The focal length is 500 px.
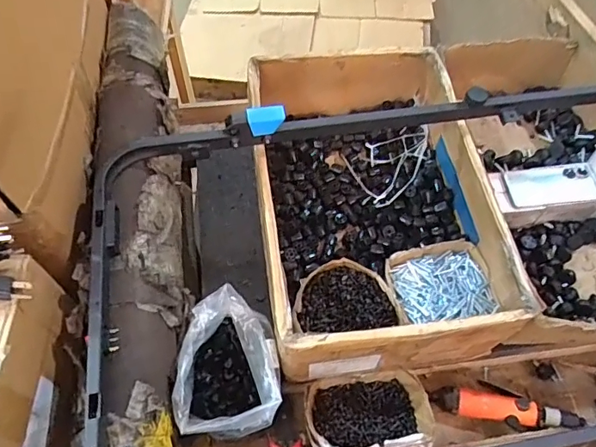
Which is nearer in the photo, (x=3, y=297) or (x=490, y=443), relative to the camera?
(x=3, y=297)

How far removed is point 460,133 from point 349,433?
50.3cm

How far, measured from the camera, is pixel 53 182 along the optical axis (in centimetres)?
65.5

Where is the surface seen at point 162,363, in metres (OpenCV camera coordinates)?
(-0.174, 0.179, 0.647)

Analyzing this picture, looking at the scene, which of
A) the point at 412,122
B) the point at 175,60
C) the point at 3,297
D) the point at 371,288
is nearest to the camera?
the point at 3,297

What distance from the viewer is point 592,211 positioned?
93.9 cm

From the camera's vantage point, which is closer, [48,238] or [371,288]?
[48,238]

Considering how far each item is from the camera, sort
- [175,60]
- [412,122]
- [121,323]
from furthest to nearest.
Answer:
[175,60]
[412,122]
[121,323]

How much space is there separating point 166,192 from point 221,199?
0.754 feet

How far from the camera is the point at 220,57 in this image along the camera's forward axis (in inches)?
86.71

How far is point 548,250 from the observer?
2.937ft

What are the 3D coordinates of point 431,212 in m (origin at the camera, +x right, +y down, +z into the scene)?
(0.240, -0.019, 0.896)

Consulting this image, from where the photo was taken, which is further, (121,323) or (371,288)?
(371,288)

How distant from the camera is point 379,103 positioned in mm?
1015

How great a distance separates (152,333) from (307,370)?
22.1cm

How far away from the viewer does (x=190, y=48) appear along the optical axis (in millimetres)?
2205

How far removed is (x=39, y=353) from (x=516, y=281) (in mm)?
631

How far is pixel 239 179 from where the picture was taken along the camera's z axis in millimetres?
975

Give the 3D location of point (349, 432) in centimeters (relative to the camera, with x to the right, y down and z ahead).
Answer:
(7.5, 30.2, 72.2)

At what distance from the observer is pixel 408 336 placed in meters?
0.638

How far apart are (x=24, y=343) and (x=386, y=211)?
0.593m

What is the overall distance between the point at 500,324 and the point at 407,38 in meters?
1.753

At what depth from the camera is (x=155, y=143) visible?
2.373 feet
